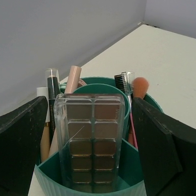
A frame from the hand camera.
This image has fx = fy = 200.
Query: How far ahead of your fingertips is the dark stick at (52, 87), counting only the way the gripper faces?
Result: 6.1 centimeters
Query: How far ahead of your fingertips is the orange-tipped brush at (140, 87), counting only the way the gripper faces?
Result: 5.9 centimeters
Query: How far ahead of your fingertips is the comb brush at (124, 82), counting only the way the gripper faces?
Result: 6.7 centimeters
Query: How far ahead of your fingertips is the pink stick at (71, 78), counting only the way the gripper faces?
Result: 6.3 centimeters
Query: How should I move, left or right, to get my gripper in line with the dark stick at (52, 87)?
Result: left
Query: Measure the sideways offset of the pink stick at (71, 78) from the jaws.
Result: 2.3 centimeters left
